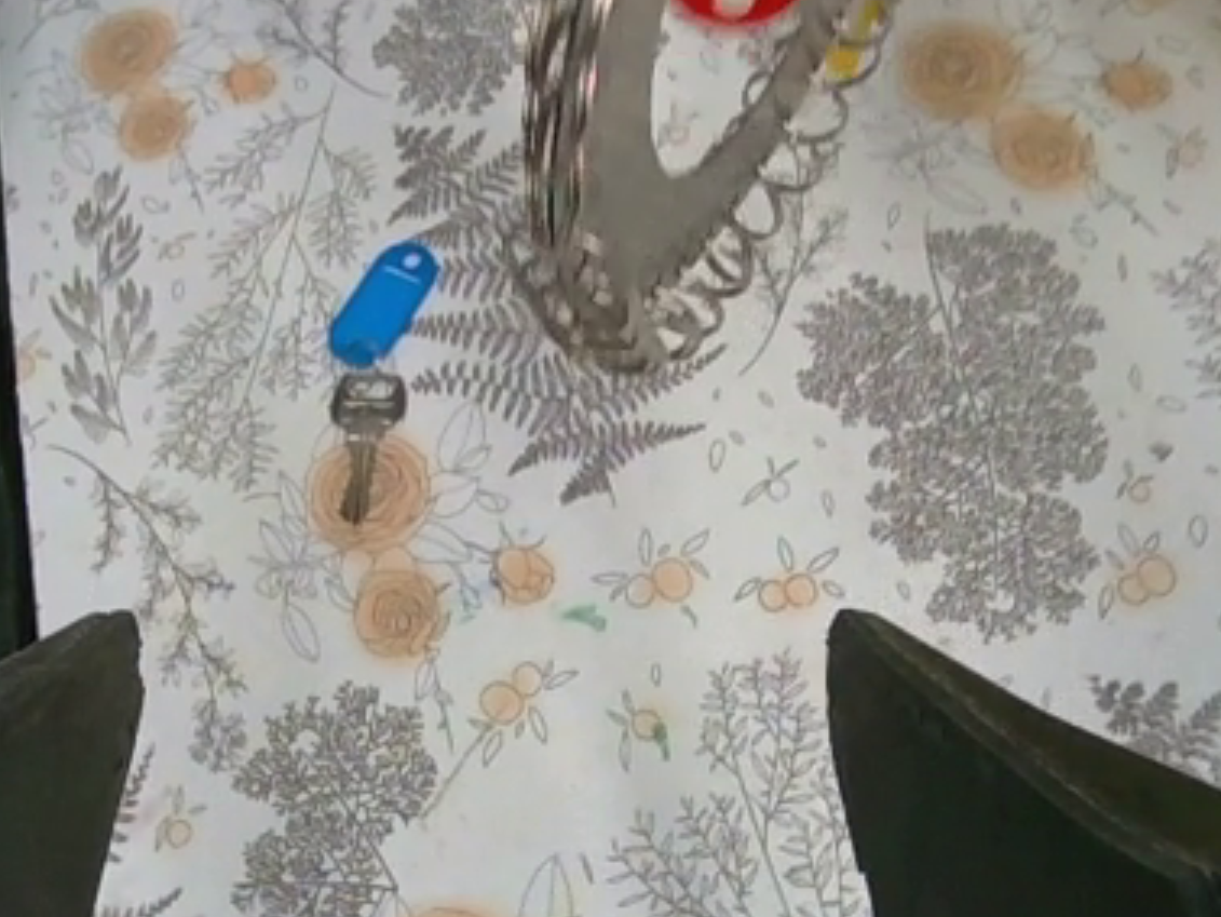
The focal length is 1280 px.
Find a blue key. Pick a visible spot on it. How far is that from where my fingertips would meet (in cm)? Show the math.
Where the fingertips would meet: pixel (478, 644), depth ≈ 14.9 cm
Blue key: pixel (377, 312), depth ≈ 41.8 cm
Forward = object depth - fingertip depth = 41.8 - 14.9 = 26.9 cm
Right of the fingertips ≈ -3.6 cm
Down from the fingertips ≈ -7.4 cm
Straight-line distance = √(forward² + right² + down²) = √(26.9² + (-3.6)² + (-7.4)²) = 28.1 cm
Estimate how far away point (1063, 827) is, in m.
0.09
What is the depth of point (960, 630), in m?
0.35
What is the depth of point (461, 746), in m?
0.37
